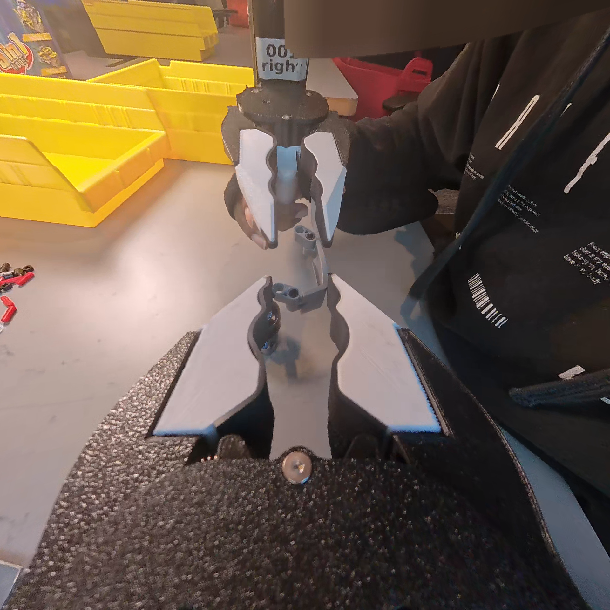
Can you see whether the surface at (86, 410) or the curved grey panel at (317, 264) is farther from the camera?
The surface at (86, 410)
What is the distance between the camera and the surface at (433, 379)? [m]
0.076 m
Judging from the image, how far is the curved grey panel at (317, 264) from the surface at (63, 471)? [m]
0.205 m
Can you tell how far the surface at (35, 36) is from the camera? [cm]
42.8 cm
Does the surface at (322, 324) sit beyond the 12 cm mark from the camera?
Yes
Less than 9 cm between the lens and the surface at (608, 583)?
No
